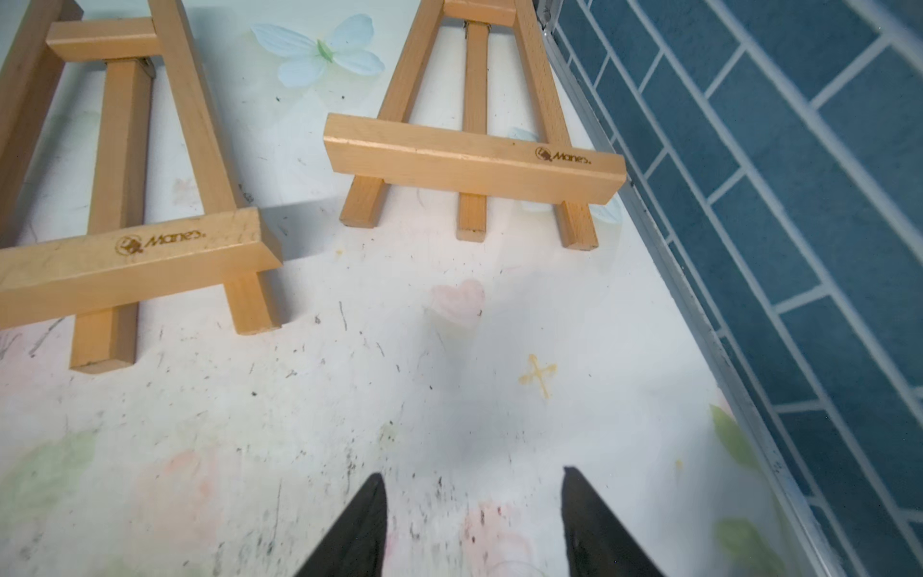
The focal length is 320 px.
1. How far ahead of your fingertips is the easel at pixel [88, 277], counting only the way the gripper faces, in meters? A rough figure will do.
Looks like 0.07 m.
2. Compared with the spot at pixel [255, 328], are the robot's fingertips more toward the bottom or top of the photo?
The robot's fingertips are nearer the bottom of the photo than the spot at pixel [255, 328].
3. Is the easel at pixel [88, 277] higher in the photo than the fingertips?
Yes.
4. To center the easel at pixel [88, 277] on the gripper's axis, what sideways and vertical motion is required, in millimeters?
Move the gripper 176 mm left and 30 mm up.
